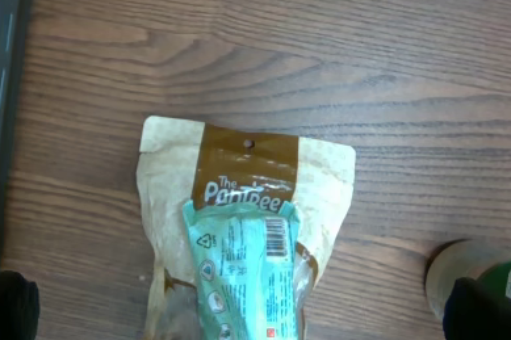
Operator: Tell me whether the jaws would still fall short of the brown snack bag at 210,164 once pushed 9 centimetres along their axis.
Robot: yes
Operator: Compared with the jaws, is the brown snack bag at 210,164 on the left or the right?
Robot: Left!
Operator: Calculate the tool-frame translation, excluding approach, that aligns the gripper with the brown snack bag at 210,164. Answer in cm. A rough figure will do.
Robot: Left 2 centimetres, then down 7 centimetres.
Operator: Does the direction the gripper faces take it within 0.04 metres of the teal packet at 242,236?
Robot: no
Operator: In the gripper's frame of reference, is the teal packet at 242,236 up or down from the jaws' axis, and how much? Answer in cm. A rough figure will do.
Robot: Down 9 centimetres.
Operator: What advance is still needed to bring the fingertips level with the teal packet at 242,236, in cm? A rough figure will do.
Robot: Approximately 14 centimetres.
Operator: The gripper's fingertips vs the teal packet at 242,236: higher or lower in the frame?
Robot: Lower.
